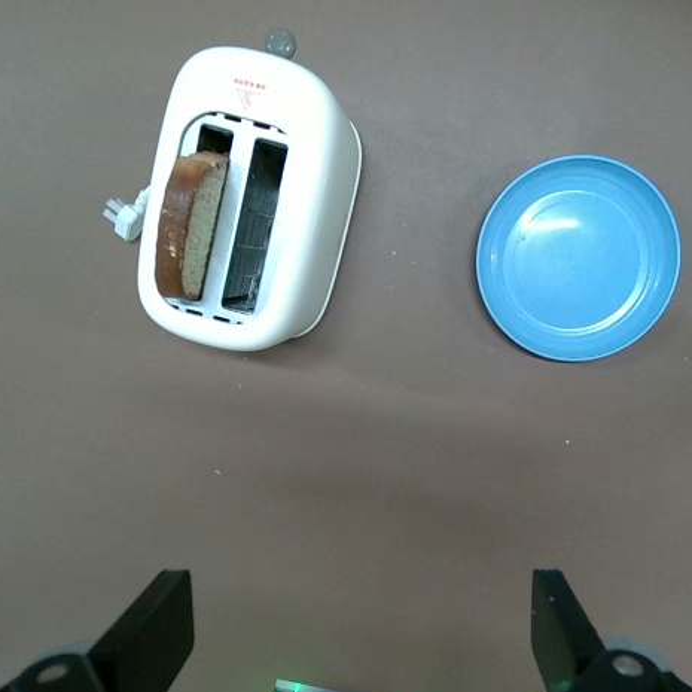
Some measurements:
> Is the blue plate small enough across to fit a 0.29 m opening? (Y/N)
Y
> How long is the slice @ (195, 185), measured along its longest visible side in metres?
0.103 m
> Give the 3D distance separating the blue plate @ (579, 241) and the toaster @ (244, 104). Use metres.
0.336 m
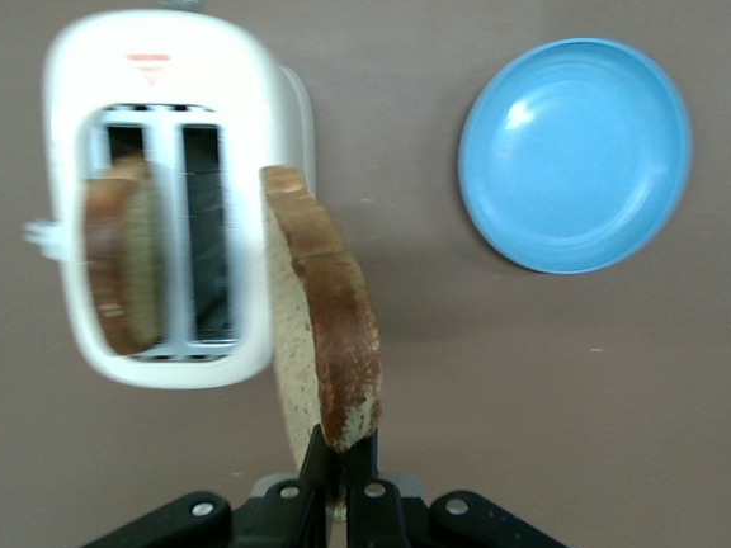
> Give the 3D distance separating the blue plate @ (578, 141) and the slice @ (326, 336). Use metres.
0.380 m
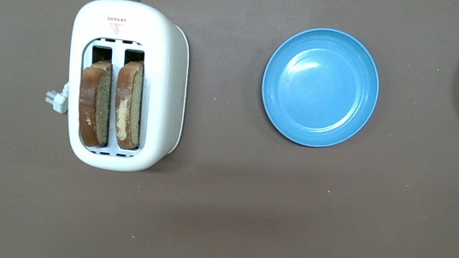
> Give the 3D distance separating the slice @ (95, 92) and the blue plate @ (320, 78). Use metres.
0.368 m
